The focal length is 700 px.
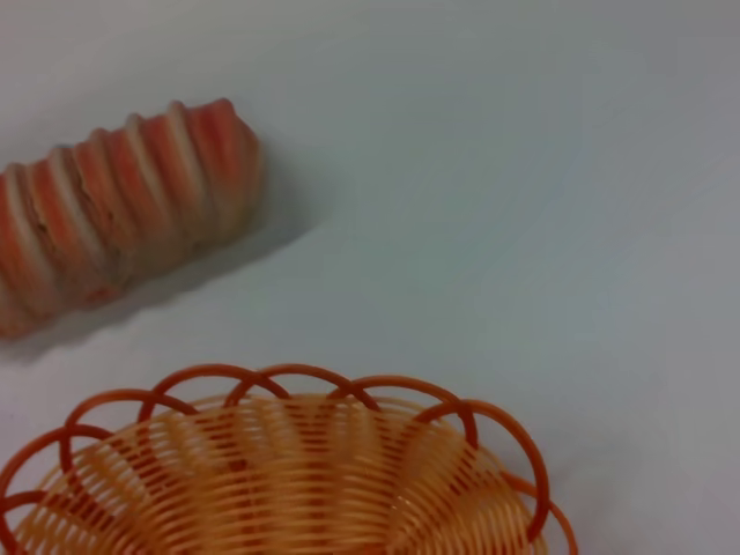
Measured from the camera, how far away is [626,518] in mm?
232

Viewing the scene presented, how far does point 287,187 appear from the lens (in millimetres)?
299

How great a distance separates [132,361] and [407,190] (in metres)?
0.129

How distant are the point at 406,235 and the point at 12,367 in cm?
16.2

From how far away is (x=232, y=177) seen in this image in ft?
0.880

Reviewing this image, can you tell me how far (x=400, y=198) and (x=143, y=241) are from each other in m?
0.103

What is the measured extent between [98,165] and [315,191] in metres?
0.085

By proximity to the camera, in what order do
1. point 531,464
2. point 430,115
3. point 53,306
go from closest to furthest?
point 531,464 → point 53,306 → point 430,115

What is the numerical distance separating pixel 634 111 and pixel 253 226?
169 mm

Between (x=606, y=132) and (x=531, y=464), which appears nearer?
(x=531, y=464)

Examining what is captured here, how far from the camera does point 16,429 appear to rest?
262 millimetres

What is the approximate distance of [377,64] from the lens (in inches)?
12.78

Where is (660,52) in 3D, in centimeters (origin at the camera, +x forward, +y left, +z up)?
(31.4, -12.6, 10.1)

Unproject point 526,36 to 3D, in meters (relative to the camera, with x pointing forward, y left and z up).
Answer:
(0.324, -0.068, 0.112)

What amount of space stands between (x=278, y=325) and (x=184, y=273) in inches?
1.84

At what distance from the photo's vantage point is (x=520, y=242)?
27.9 cm

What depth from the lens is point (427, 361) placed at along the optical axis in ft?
0.856

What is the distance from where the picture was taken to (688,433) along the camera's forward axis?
9.53 inches

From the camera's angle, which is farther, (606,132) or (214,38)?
(214,38)

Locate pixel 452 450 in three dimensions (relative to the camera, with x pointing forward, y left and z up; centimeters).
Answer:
(22.1, -2.4, -5.4)

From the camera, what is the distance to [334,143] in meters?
0.307

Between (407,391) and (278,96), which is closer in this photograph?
(407,391)

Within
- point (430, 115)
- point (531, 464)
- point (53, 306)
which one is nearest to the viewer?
point (531, 464)
